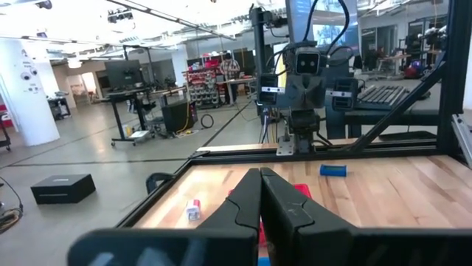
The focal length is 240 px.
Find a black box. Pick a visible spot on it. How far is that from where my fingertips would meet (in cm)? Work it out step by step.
Where the fingertips would meet: at (260, 177), depth: about 11.0 cm
Black box: at (66, 188), depth: about 243.3 cm
Ahead = object depth - fingertip depth = 243.3 - 11.0 = 232.3 cm
Right of the fingertips: about -177.4 cm
Down from the fingertips: about 53.1 cm
Total distance = sqrt(ahead^2 + right^2 + down^2) = sqrt(232.3^2 + (-177.4)^2 + 53.1^2) = 297.1 cm
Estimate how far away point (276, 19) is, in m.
1.103
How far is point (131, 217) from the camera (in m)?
0.509
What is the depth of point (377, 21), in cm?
453.8
